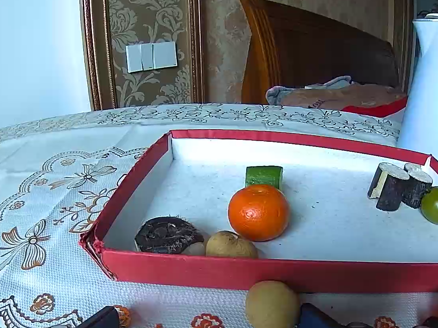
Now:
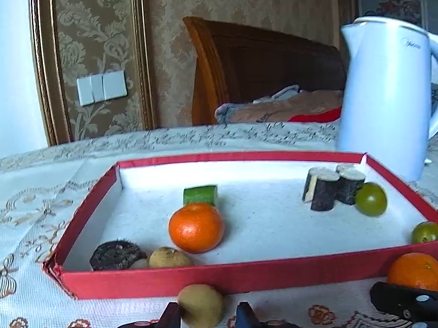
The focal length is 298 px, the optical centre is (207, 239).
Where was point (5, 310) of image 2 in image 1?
[30, 284]
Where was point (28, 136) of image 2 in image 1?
[71, 100]
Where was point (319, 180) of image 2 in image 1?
[390, 177]
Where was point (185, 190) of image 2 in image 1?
[248, 168]
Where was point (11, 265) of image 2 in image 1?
[42, 233]
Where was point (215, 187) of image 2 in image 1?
[281, 169]
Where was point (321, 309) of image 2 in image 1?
[387, 322]
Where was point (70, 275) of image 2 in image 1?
[112, 253]
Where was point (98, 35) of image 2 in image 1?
[151, 3]
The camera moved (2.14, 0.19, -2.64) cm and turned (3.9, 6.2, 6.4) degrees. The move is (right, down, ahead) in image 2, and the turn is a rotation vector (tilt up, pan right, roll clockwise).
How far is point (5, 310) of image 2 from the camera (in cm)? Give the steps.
Match in image 1: (30, 284)
Lens distortion: too large to triangulate
Depth by eye: about 18.9 cm
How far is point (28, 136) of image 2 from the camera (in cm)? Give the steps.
Match in image 1: (71, 100)
Lens distortion: too large to triangulate
Depth by eye: about 75.0 cm
